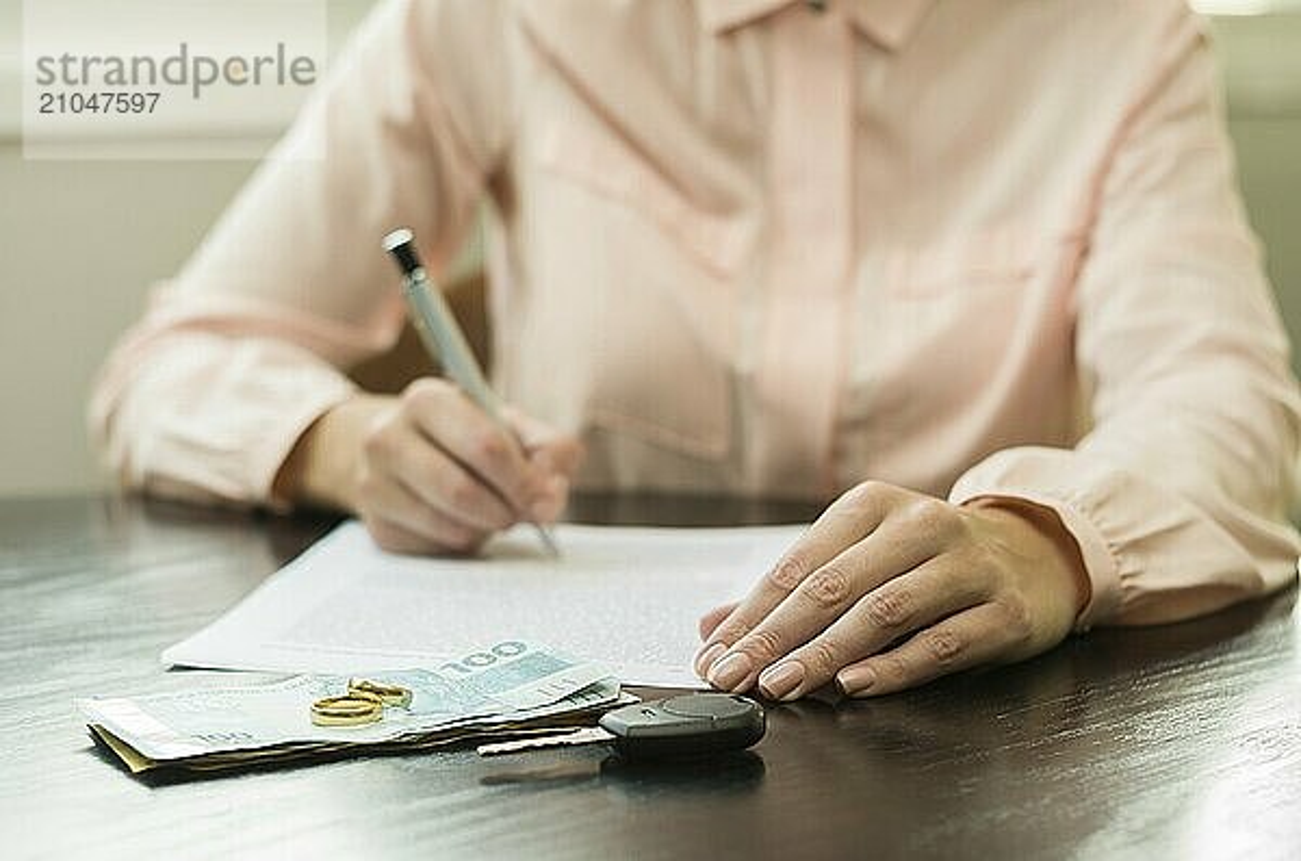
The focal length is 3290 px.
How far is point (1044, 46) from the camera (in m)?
1.446
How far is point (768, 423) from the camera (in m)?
1.445
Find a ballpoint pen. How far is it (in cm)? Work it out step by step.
Pixel: (445, 337)
Opposite edges: (393, 233), (558, 554)
Span in pixels = √((558 − 393)² + (554 − 233)²) = 361 px
Physical span ≈ 13.4 cm
Distance = focal length × physical span ÷ span in pixels = 3290 × 13.4 ÷ 361 = 122.1 cm
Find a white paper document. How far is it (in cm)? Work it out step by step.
Pixel: (493, 601)
Opposite edges: (163, 653), (796, 536)
Span in pixels = √((796 − 163)² + (653 − 536)²) = 644 px
Physical span ≈ 21.5 cm
Distance = focal length × physical span ÷ span in pixels = 3290 × 21.5 ÷ 644 = 109.8 cm
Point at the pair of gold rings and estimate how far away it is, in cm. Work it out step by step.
Pixel: (361, 703)
Opposite edges: (313, 716), (410, 692)
Span in pixels = √((410 − 313)² + (716 − 692)²) = 100 px
Physical span ≈ 2.8 cm
Distance = focal length × physical span ÷ span in pixels = 3290 × 2.8 ÷ 100 = 92.1 cm
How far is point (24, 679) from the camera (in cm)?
98.9
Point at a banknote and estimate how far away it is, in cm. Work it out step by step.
Pixel: (406, 744)
Opposite edges: (129, 766), (636, 701)
Span in pixels = √((636 − 129)² + (766 − 701)²) = 511 px
Physical span ≈ 14.2 cm
Distance = focal length × physical span ÷ span in pixels = 3290 × 14.2 ÷ 511 = 91.4 cm
